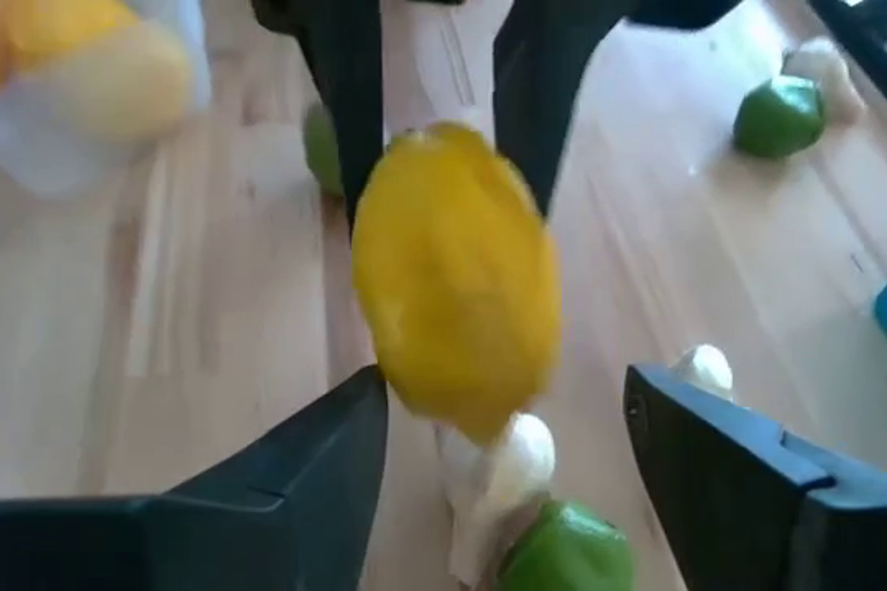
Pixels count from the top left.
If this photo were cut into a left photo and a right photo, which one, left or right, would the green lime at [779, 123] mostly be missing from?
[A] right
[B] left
B

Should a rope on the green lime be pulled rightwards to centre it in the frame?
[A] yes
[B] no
B

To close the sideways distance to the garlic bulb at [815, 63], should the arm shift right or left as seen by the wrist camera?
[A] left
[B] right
B

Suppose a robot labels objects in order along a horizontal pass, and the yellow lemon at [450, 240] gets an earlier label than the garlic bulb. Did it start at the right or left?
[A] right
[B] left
B

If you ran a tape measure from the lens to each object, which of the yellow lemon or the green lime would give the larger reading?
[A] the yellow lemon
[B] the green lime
B

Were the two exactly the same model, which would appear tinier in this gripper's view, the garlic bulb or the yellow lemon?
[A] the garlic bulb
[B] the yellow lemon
A

